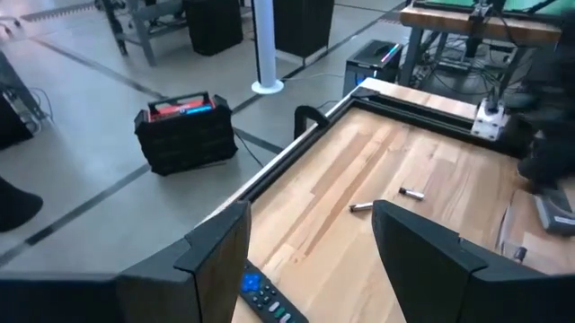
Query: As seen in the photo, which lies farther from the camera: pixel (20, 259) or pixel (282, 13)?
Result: pixel (282, 13)
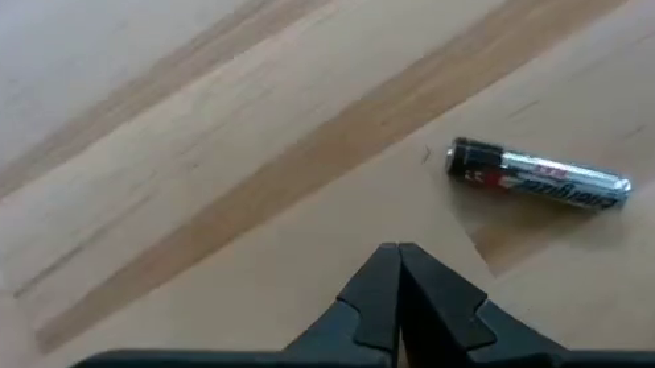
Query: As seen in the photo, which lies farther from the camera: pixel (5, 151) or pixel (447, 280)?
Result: pixel (5, 151)
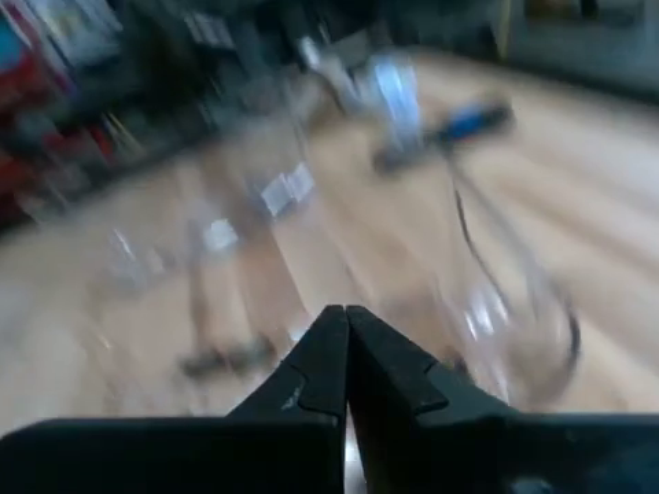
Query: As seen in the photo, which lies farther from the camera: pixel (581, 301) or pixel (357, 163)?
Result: pixel (357, 163)
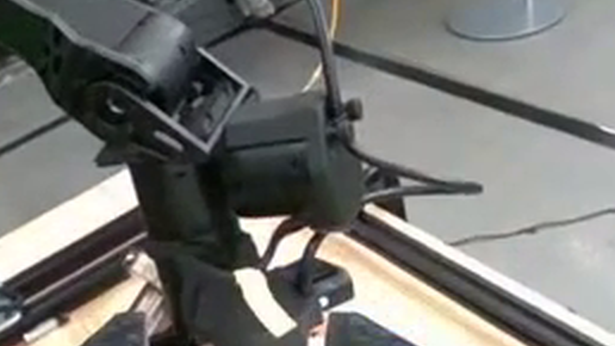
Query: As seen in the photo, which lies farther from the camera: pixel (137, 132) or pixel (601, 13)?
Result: pixel (601, 13)
